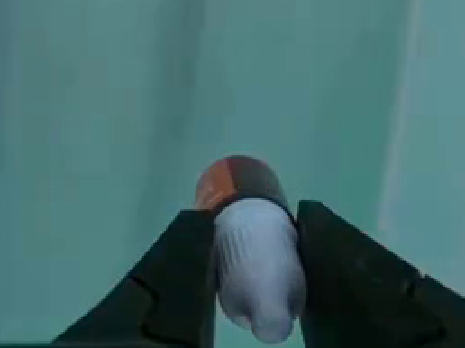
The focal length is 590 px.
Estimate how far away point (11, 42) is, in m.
0.145
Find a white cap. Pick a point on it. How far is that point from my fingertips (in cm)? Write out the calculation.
Where the fingertips would meet: at (254, 224), depth ≈ 10.9 cm
White cap: at (256, 237), depth ≈ 9.2 cm
Forward = object depth − fingertip depth = 9.2 − 10.9 = -1.7 cm
Right of the fingertips ≈ -0.1 cm
Down from the fingertips ≈ -0.1 cm
Straight-line distance = √(forward² + right² + down²) = √((-1.7)² + (-0.1)² + (-0.1)²) = 1.7 cm
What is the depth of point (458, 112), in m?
0.174
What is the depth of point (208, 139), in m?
0.161
